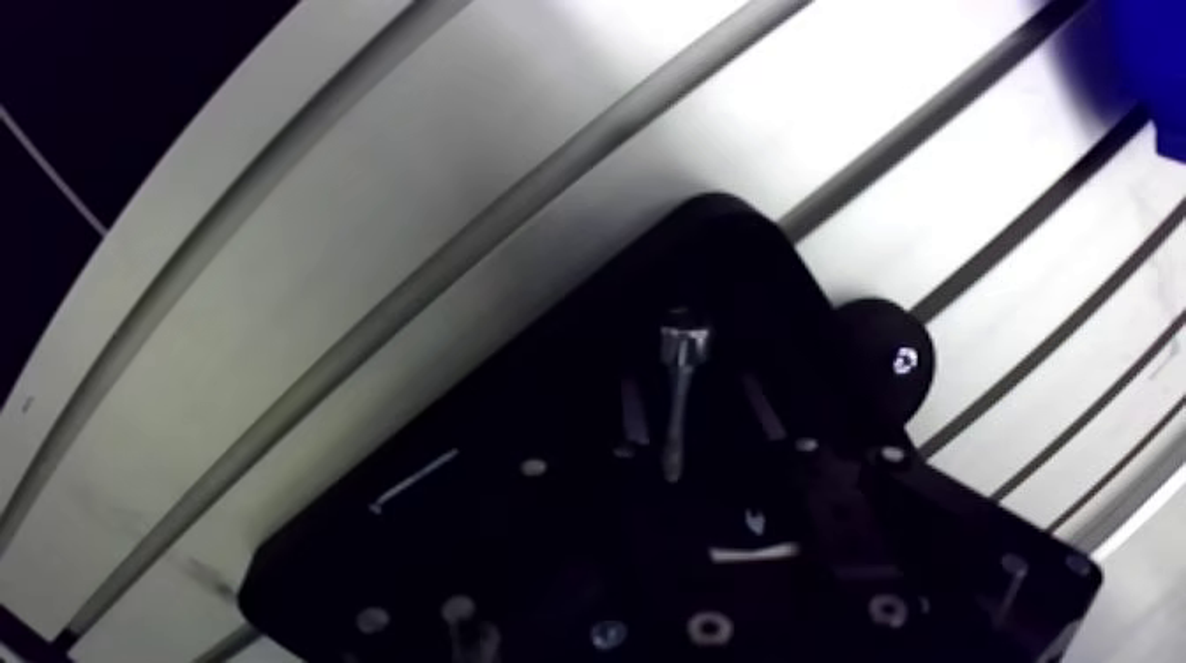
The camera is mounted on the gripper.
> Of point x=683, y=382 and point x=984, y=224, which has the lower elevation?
point x=984, y=224
